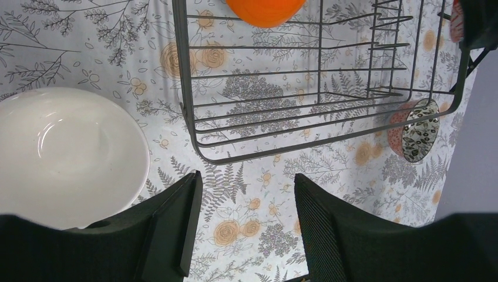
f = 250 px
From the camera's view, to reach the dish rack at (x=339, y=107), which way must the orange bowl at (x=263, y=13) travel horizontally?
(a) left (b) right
b
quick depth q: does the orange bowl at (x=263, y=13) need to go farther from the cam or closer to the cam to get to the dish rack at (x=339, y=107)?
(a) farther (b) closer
a
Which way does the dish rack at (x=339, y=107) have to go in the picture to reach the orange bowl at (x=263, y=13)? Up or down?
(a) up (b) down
a
